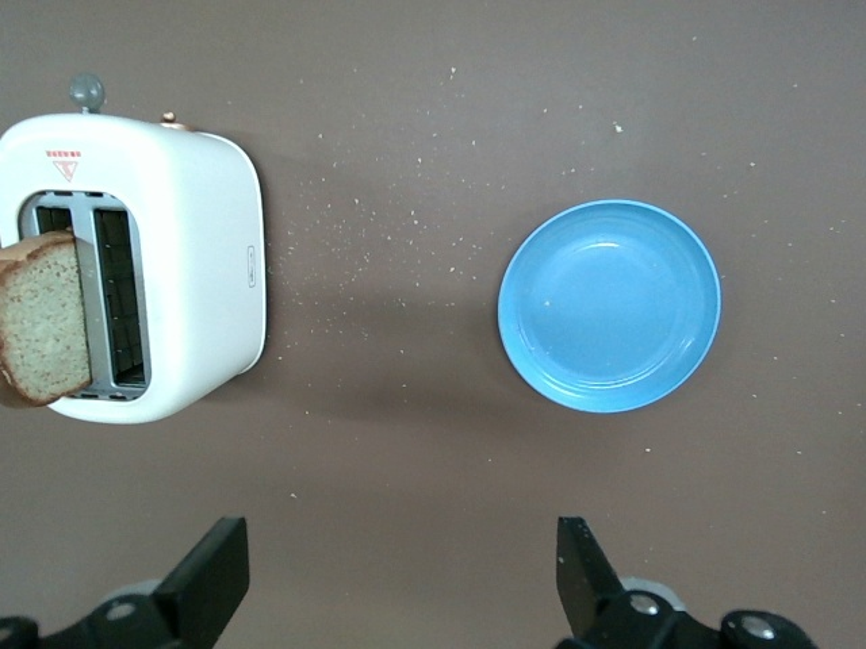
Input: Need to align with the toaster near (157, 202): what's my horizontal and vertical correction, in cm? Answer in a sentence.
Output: To face the toaster head-on, the hand should translate 17.9 centimetres left and 13.2 centimetres up.
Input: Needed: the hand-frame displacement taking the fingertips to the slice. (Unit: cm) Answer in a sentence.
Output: Measured from the fingertips in the gripper frame, the slice lies 24.6 centimetres left, 4.4 centimetres up and 17.7 centimetres forward.
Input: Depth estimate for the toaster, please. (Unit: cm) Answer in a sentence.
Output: Looking through the camera, the toaster is about 35.0 centimetres away.
